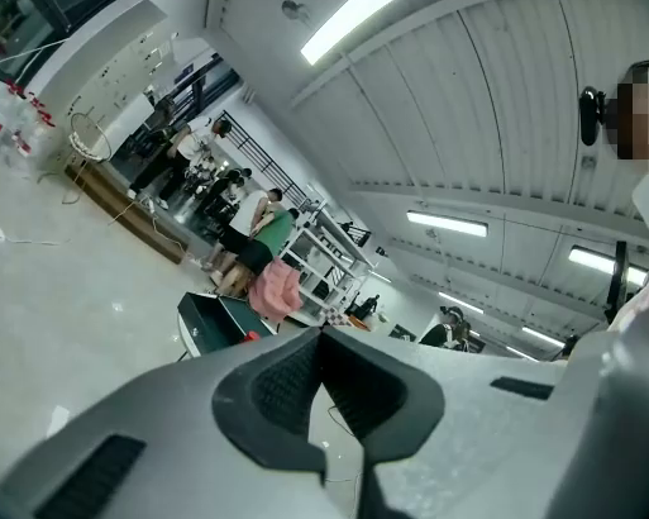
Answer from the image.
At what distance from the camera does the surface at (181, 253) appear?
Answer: 213.9 cm, roughly.
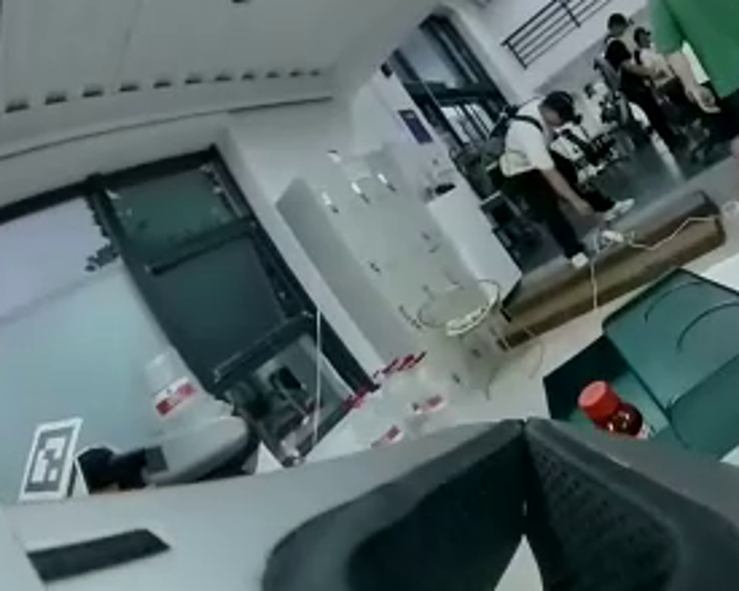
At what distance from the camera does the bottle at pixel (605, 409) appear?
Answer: 30.8 cm, roughly.
